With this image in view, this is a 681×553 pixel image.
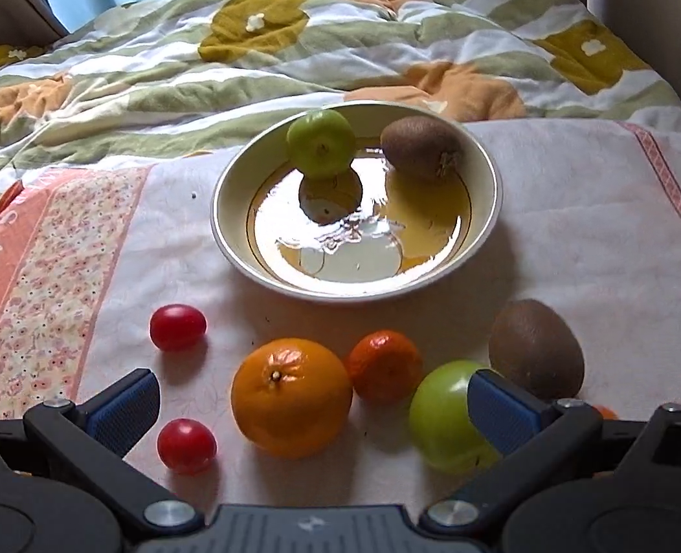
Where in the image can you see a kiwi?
(423, 147)

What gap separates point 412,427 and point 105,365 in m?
0.208

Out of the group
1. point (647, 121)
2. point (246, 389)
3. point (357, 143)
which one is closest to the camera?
point (246, 389)

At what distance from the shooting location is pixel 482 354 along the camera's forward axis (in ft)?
0.896

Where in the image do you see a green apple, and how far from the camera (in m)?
(320, 141), 0.341 m

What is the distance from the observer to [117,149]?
0.799 meters

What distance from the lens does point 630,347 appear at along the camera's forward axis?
10.15 inches

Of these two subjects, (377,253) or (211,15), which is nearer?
(377,253)

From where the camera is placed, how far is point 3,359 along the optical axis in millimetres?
307

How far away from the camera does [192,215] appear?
37.7 cm

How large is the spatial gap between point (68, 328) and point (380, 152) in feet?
0.925

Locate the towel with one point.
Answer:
(594, 224)

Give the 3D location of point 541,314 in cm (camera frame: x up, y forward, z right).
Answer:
(-2.1, 24.7, 10.9)

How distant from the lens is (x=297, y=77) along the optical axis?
33.24 inches

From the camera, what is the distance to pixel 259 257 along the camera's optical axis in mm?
329

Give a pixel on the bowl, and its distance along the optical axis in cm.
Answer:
(487, 198), 31.1 cm

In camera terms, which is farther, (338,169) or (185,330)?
(338,169)

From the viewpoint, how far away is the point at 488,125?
1.344ft

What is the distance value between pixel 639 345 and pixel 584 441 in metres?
0.230

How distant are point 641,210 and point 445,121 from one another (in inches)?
6.75

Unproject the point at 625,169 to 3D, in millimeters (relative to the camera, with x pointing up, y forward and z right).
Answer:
(87, 350, 242)
